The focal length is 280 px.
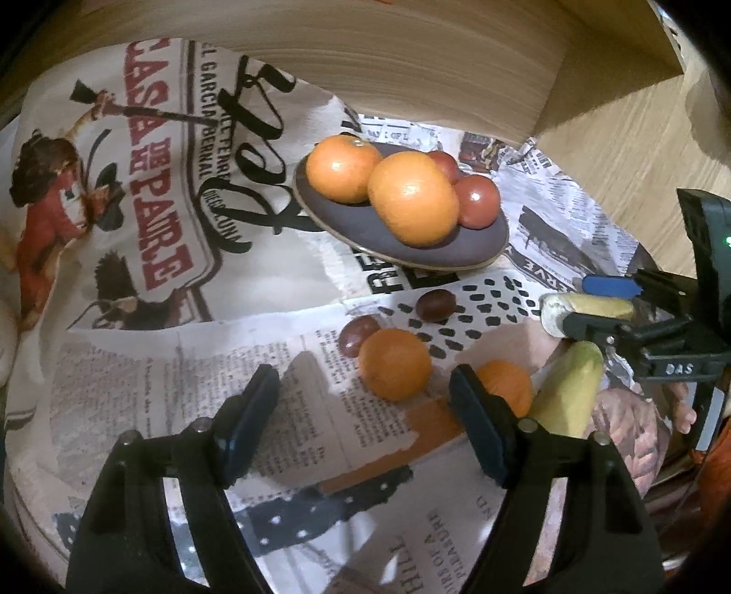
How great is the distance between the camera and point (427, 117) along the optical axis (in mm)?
339

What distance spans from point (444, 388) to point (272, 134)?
26.3 centimetres

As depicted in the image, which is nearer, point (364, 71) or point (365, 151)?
point (365, 151)

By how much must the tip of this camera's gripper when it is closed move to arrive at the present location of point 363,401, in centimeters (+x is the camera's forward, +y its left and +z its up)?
(0.0, 0.1, -1.7)

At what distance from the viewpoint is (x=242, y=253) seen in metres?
0.18

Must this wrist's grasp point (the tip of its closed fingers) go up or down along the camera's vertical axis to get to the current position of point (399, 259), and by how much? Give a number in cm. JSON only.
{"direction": "up", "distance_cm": 5.6}

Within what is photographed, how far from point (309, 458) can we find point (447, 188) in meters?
0.17

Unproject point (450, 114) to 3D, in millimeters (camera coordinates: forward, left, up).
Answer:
(341, -125, 268)

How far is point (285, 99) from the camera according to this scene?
21.5cm

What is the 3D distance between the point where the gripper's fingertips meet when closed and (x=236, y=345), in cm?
6.9

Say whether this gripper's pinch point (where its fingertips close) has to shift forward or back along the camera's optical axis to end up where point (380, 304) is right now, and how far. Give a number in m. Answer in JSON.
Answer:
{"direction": "forward", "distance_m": 0.044}

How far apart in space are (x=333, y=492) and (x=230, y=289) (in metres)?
0.13

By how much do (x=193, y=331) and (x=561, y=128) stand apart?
552mm

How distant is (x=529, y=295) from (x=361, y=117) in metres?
0.29

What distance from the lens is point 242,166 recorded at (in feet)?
0.74

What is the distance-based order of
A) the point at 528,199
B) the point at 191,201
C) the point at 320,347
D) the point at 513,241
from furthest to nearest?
the point at 528,199 → the point at 513,241 → the point at 191,201 → the point at 320,347

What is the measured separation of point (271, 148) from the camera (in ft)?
0.79

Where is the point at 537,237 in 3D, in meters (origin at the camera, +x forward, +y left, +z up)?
(0.272, -0.194, 0.065)

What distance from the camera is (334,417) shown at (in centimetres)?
12.2

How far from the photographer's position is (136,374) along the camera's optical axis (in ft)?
0.34

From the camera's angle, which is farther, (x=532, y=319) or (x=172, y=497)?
(x=532, y=319)

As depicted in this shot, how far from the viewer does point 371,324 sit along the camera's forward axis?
14.8cm

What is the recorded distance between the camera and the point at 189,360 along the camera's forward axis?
0.403ft

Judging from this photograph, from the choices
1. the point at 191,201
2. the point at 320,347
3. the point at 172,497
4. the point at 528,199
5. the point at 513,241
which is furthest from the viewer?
the point at 528,199

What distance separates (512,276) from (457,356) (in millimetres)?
105

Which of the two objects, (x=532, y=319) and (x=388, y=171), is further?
(x=532, y=319)

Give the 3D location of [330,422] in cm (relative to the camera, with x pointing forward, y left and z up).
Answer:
(12.0, 1.6, -5.9)
